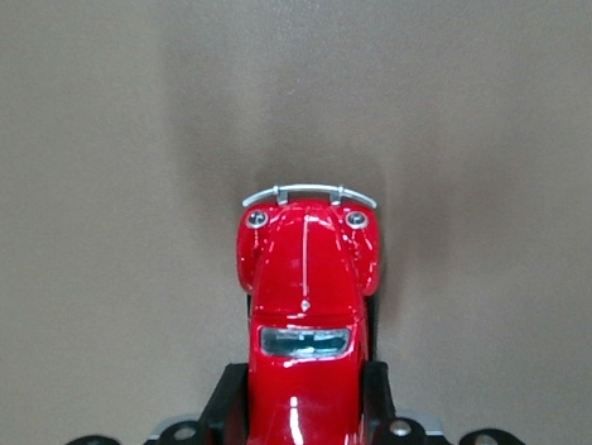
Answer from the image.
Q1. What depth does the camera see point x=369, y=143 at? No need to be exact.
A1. 15 centimeters.

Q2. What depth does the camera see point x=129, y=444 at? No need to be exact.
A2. 19 centimeters.

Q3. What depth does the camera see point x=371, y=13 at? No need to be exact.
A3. 14 centimeters.

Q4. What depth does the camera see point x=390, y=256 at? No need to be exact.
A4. 16 centimeters.

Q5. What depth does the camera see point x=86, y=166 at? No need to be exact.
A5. 16 centimeters.

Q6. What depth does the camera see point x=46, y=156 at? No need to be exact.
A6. 16 centimeters.

